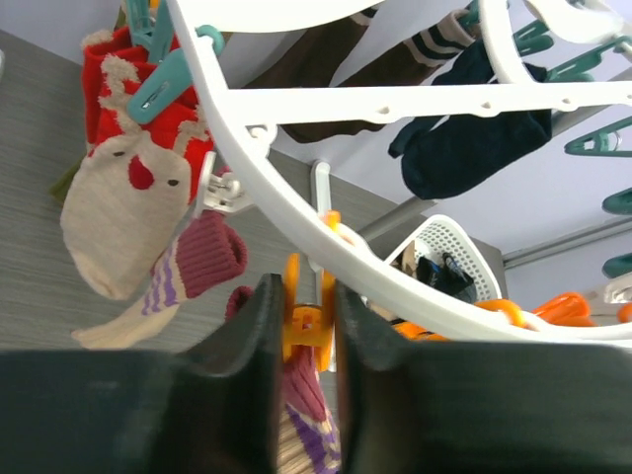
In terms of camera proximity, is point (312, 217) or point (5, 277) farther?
point (5, 277)

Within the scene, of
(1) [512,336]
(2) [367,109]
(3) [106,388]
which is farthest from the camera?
(2) [367,109]

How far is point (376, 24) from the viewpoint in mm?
501

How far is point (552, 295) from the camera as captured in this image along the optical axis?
0.91 metres

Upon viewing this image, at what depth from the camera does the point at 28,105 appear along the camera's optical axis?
0.50 meters

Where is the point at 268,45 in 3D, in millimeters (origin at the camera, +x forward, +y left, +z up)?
(520, 66, 261)

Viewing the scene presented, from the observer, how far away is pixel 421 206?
0.49m

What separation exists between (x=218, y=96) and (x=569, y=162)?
0.73 m

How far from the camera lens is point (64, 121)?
1.703 ft

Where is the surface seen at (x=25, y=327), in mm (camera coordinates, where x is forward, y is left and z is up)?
(417, 318, -96)

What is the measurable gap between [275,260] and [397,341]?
54.3 cm

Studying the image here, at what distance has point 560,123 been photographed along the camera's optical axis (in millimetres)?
355

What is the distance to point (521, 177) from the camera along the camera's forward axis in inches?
28.59

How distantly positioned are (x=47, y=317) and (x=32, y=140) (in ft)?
0.75

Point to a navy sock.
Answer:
(464,148)

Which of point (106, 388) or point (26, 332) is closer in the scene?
point (106, 388)

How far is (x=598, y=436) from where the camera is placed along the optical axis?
0.03m

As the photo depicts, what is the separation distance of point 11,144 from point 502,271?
1003 mm
